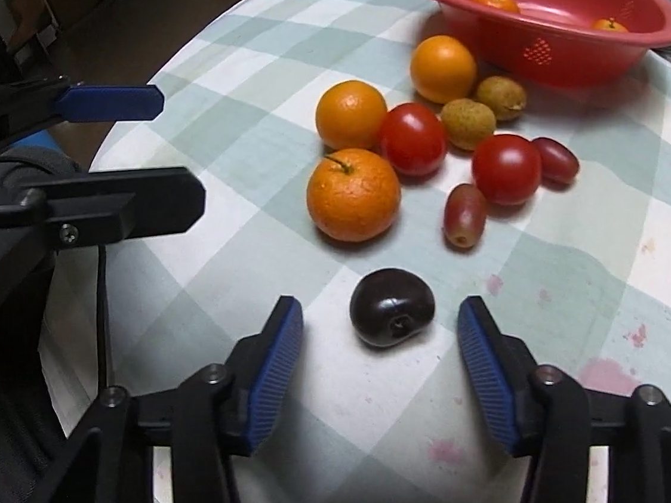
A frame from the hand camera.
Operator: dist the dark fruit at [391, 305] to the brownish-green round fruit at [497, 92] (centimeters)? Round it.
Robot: approximately 12 centimeters
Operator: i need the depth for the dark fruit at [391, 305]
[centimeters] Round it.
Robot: approximately 11 centimeters
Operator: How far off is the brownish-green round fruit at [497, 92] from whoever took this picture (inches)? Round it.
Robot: approximately 7 inches
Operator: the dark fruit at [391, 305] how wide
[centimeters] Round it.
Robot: approximately 3 centimeters
